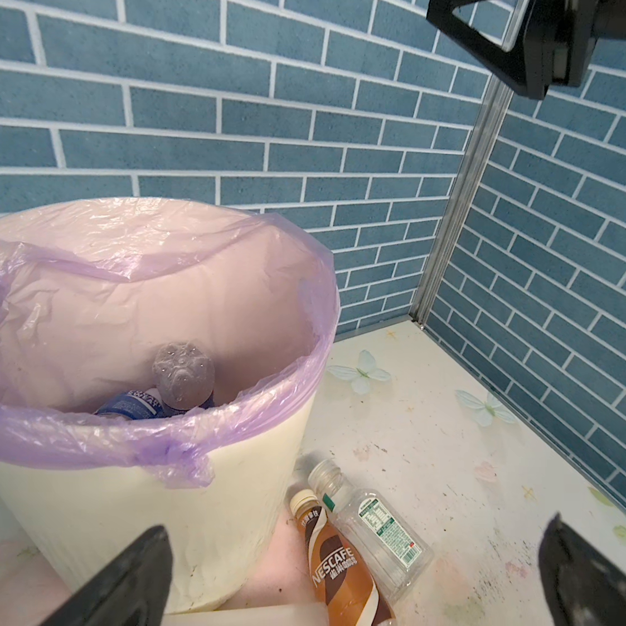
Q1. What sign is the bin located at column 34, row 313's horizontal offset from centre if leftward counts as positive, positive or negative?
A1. Positive.

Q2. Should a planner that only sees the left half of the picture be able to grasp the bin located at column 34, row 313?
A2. Yes.

